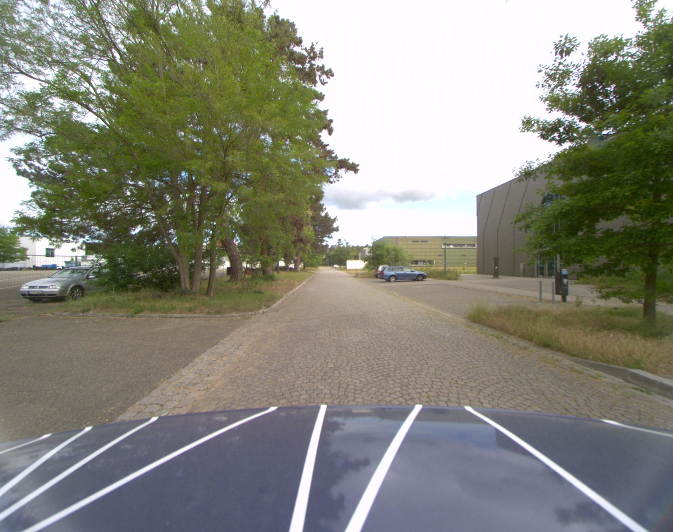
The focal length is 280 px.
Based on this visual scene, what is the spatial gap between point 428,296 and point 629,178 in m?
11.2

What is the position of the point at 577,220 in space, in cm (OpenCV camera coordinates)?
(569, -106, 692)

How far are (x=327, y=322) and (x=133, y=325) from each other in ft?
18.2

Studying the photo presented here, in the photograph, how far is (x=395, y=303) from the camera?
1293 centimetres

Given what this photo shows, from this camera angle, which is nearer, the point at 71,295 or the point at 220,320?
the point at 220,320

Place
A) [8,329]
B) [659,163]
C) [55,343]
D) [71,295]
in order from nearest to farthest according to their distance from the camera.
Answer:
[659,163], [55,343], [8,329], [71,295]

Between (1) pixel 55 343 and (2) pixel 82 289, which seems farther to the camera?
(2) pixel 82 289

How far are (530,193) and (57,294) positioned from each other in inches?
1347

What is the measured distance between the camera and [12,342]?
585 cm

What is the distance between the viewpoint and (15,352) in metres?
5.13

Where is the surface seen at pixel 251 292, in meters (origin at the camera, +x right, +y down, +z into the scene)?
(-4.62, 1.44, 14.96)

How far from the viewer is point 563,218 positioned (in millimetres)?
6201

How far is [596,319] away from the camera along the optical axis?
8.29 m

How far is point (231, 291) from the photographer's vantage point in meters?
15.1

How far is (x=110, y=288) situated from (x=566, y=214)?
1442cm

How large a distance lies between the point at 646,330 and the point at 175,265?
14902 mm

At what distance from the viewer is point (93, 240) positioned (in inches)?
614

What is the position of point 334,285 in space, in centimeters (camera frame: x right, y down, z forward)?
(-22, 159, 2342)

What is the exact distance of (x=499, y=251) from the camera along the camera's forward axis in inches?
1251

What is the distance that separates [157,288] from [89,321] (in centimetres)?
352

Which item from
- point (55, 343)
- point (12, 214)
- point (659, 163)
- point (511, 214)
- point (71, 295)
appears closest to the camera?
point (659, 163)

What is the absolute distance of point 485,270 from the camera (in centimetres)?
3472
